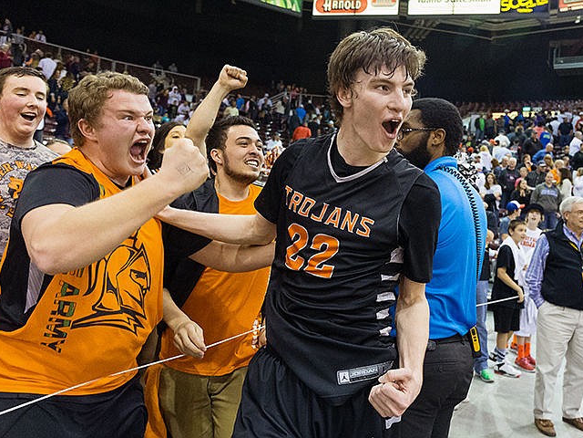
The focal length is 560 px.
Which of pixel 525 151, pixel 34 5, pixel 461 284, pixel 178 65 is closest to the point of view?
pixel 461 284

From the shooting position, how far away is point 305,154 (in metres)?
2.01

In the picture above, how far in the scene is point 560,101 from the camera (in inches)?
1056

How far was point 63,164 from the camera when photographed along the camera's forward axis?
1.78 meters

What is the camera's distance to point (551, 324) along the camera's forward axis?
5106 mm

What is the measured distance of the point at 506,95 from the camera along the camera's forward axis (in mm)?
29532

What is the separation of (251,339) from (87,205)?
1.65 metres

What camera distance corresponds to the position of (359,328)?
1.80m

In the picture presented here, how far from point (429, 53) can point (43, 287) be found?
29.0 m

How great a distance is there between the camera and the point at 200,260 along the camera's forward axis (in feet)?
8.22

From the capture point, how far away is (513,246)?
6.61m

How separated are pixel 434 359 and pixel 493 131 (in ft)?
64.3

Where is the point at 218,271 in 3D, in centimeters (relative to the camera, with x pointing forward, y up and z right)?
(281, -26, -37)

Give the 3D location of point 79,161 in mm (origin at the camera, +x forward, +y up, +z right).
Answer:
(1932, 196, -729)

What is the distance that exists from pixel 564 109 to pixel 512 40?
28.5 feet

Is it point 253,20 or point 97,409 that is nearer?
point 97,409

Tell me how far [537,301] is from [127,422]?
432cm

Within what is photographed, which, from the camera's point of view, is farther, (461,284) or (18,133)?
(18,133)

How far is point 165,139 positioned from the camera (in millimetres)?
3366

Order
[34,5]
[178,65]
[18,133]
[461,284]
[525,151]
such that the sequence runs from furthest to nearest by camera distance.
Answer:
1. [178,65]
2. [34,5]
3. [525,151]
4. [18,133]
5. [461,284]

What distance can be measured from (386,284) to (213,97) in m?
1.09

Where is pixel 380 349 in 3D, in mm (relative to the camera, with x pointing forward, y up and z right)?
(1819, -425, 291)
